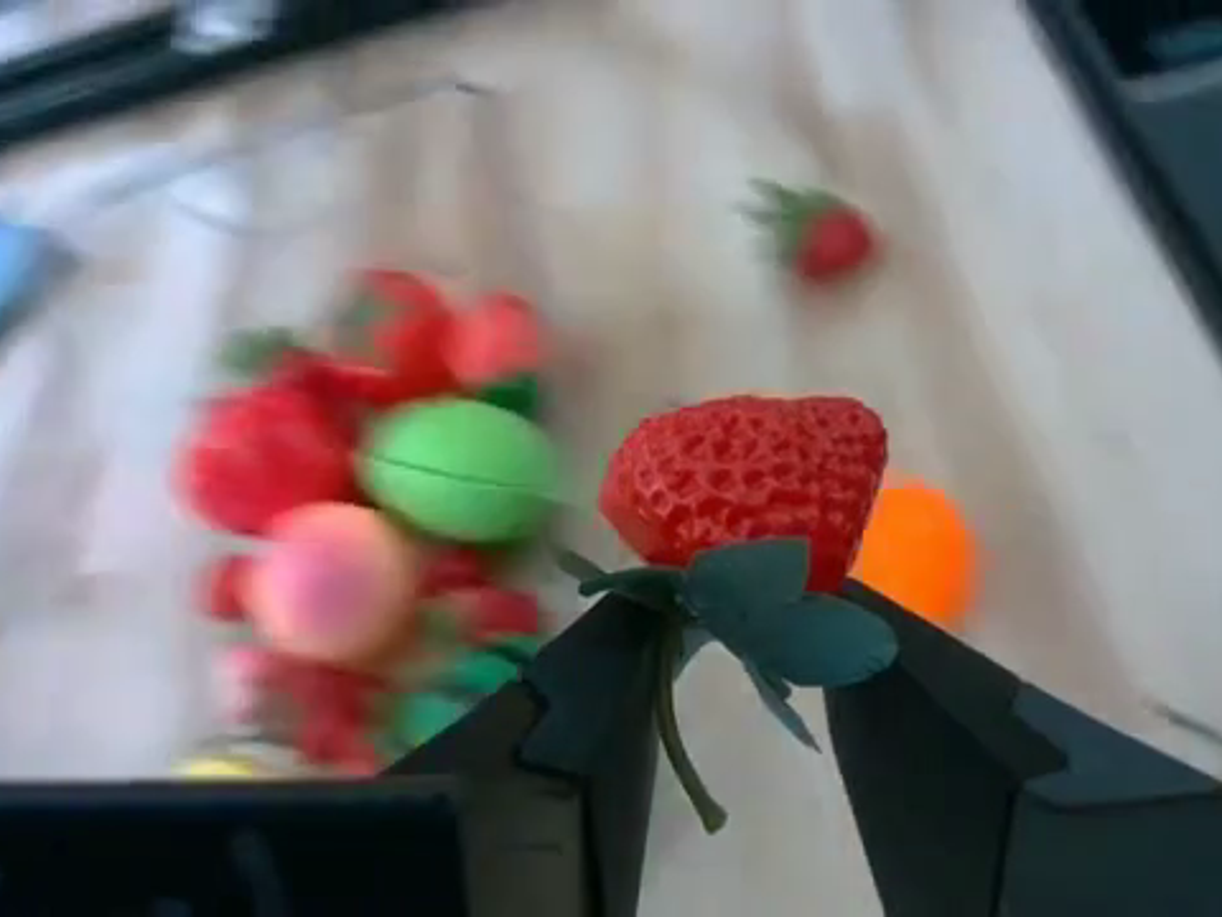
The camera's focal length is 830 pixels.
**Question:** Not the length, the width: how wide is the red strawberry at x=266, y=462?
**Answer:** ~2.3 in

